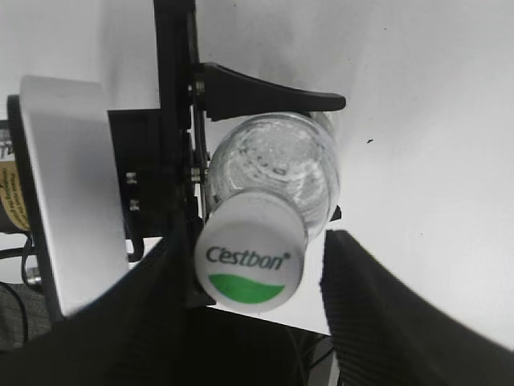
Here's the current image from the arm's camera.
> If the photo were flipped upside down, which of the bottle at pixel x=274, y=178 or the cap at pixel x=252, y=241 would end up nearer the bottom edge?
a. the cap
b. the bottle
b
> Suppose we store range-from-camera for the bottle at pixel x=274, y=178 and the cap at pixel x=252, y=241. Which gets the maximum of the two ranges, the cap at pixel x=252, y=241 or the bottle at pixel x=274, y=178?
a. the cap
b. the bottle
b
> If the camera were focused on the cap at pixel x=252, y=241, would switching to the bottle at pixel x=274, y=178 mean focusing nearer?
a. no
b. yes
a
